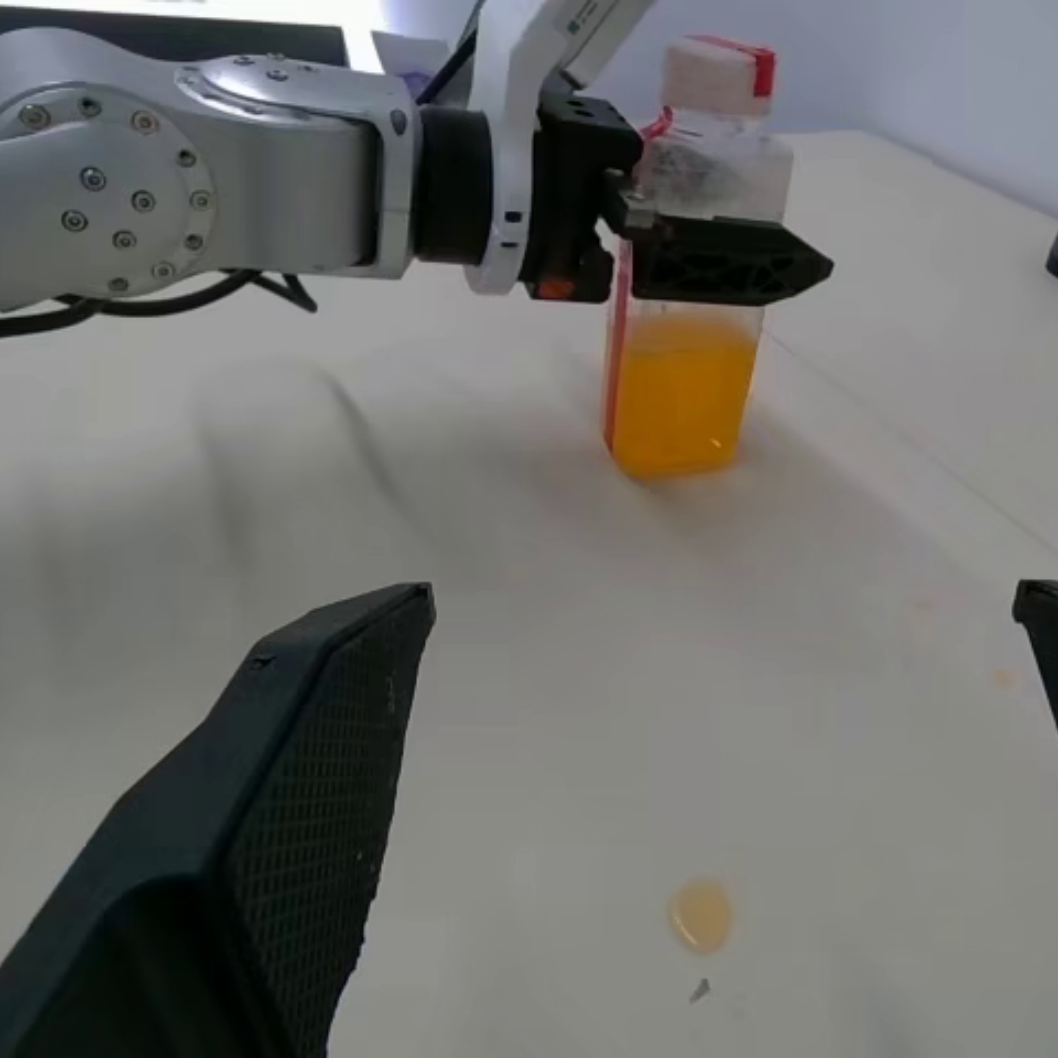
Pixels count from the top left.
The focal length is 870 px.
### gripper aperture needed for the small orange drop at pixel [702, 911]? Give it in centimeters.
It measures about 1.6 cm.

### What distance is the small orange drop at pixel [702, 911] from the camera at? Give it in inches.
I'd estimate 8.5 in.

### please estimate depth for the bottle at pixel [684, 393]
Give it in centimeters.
Estimated at 34.5 cm.

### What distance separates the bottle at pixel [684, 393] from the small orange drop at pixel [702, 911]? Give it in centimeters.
They're about 19.7 cm apart.

